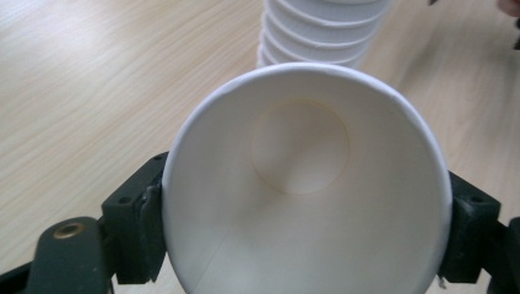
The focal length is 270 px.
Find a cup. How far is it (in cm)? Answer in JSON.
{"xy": [307, 202], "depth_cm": 12.4}
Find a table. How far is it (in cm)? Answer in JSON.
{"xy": [92, 92], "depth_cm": 23.8}
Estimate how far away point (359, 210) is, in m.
0.10
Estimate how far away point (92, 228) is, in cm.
6.2
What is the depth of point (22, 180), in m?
0.20
